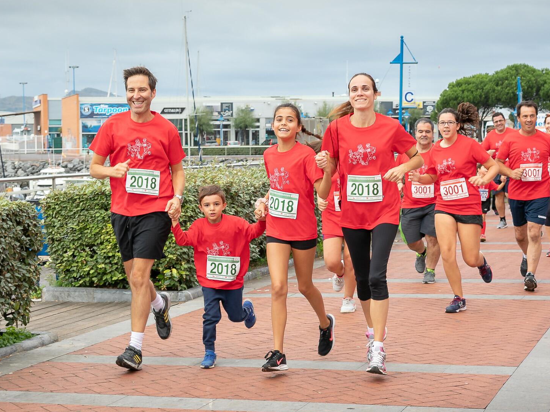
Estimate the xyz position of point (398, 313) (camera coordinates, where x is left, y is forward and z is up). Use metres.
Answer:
(-1.26, 8.52, -1.10)

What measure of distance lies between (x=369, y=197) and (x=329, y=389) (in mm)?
1390

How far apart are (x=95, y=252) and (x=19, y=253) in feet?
8.57

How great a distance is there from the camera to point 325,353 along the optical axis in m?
6.56

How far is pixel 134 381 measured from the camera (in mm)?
6181

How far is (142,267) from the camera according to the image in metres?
6.47

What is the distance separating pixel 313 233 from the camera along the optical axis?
6387mm

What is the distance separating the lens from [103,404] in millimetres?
5584

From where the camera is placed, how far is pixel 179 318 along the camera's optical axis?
863 centimetres

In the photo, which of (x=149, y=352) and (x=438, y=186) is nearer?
(x=149, y=352)

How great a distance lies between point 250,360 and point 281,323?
615 mm

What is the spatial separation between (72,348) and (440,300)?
13.5 feet

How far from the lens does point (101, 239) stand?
32.1 feet

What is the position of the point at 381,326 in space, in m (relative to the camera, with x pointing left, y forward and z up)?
(-0.78, 6.10, -0.88)

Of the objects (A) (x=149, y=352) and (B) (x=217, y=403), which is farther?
(A) (x=149, y=352)

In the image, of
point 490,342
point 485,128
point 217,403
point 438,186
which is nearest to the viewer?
point 217,403

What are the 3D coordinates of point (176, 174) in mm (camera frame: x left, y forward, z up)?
(784, 6676, 250)

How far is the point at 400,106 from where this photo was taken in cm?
1759

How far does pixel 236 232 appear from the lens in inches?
265

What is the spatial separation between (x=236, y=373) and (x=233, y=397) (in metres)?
0.67

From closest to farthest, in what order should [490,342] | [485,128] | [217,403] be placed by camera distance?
[217,403]
[490,342]
[485,128]

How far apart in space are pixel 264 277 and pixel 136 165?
5.36 m

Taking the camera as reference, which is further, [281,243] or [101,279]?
[101,279]
